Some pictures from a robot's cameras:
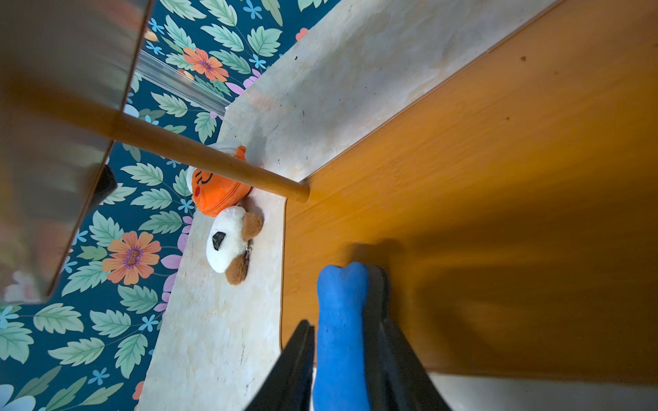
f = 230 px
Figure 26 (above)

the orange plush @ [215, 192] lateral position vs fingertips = 156 millimeters left
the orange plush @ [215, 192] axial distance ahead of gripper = 196 millimeters
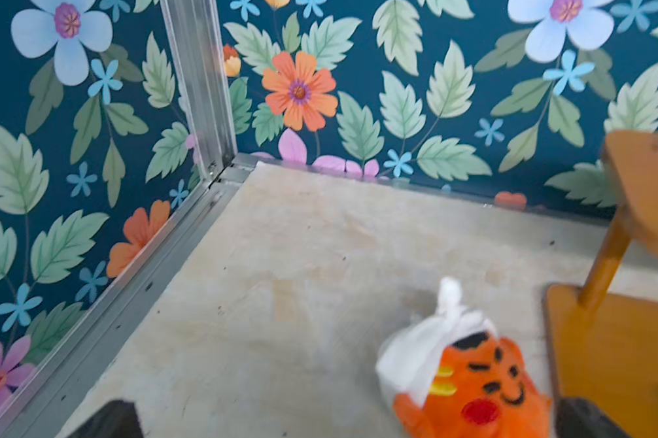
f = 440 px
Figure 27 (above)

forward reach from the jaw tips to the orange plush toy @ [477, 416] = 87 millimeters
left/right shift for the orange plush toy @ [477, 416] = 64 millimeters right
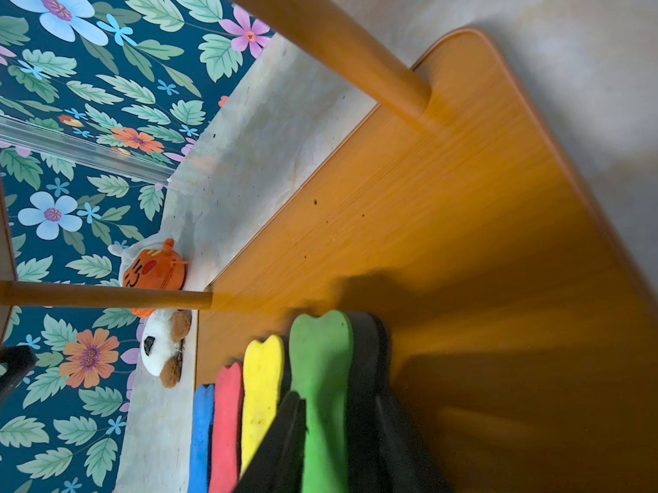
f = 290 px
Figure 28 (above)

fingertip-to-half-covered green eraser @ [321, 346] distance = 18 millimeters
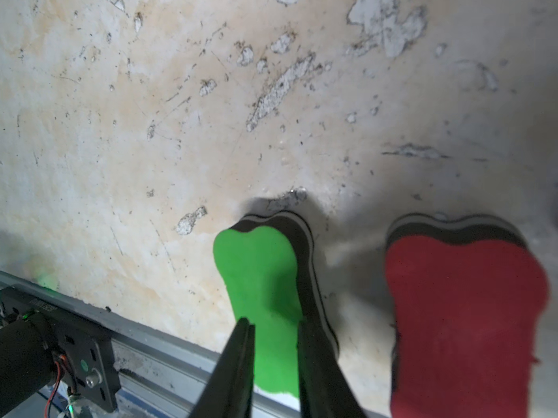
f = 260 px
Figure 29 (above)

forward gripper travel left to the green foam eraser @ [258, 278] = 12 millimeters
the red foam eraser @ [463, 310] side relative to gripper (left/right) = right
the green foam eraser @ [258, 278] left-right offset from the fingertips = 4 millimeters left
